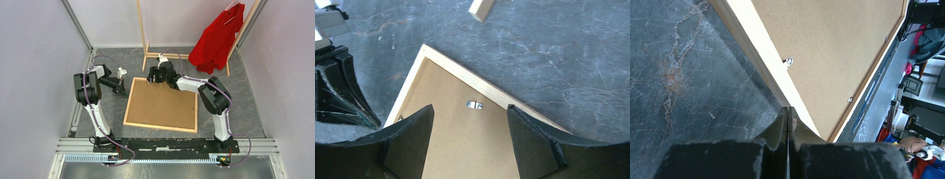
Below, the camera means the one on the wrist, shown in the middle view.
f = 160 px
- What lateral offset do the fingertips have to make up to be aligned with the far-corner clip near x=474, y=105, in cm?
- Right by 0.5 centimetres
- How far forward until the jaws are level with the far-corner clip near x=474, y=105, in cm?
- 3.7 centimetres
